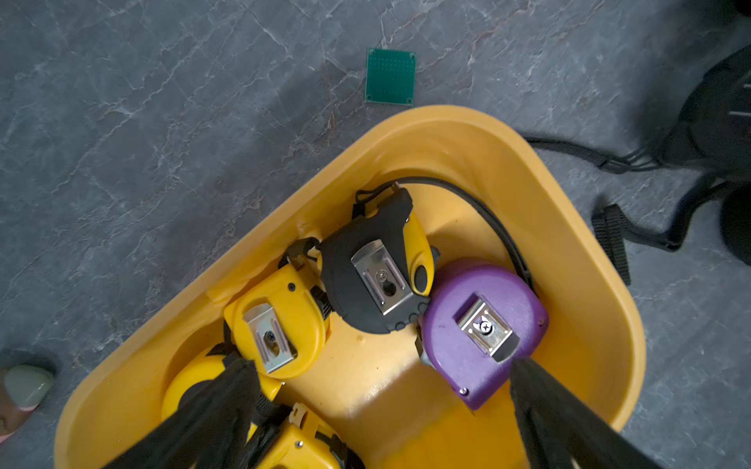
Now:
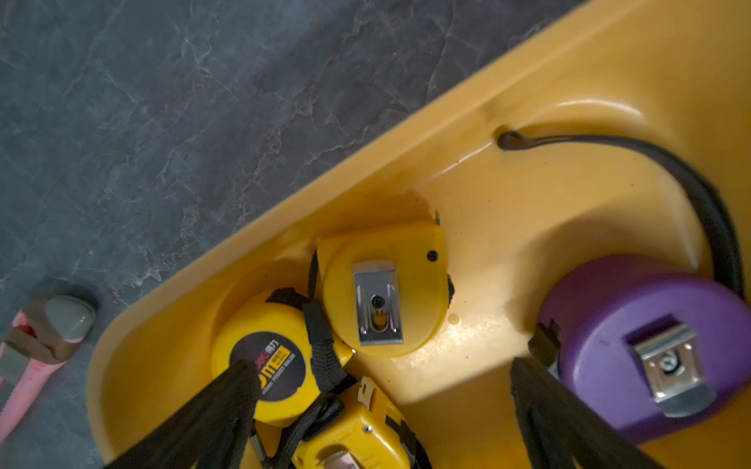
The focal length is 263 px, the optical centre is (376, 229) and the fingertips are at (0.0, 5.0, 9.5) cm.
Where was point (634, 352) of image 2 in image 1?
[459, 326]
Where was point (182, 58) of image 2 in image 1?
[158, 168]
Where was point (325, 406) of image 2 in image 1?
[262, 434]
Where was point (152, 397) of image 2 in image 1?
[110, 449]
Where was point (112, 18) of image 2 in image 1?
[102, 140]
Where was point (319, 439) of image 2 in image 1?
[259, 463]
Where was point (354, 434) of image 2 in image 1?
[289, 451]
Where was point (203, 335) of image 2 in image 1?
[154, 391]
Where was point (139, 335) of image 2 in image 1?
[98, 395]
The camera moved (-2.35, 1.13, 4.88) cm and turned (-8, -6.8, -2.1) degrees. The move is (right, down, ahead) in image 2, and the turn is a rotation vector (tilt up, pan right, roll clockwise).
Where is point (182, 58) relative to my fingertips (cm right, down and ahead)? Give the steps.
Same point in image 1: (158, 168)
Lens distortion: small
With the camera's turn undone = (158, 168) rotated by (8, 6.8, 2.1) degrees = (201, 128)
Parallax in y = 128 - 58 = 70 px
Pixels from centre = 128 - 229 = -101 px
Depth = (focal length * move down - pixels from centre * move ahead) / parallax = (263 * 1.13 - (-101) * 4.88) / 70 = (297.19 - (-492.88)) / 70 = 790.07 / 70 = 11.3 cm
Right of the camera ≈ -8.4 cm
Down from the camera ≈ -6.9 cm
From the fingertips = (right, down, depth) - fingertips = (-8.4, -6.9, 11.3) - (0.0, 5.0, 9.5) = (-8.4, -11.9, 1.8) cm
Is that point where the fingertips would close? no
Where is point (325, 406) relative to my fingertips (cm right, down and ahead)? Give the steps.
Same point in image 1: (262, 434)
Lens distortion: small, but non-square pixels can throw off triangulation
Estimated depth ≈ 12.2 cm
Right of the camera ≈ -2.4 cm
Down from the camera ≈ 7.7 cm
From the fingertips = (right, down, depth) - fingertips = (-2.4, 7.7, 12.2) - (0.0, 5.0, 9.5) = (-2.4, 2.7, 2.7) cm
Is that point where the fingertips would close? no
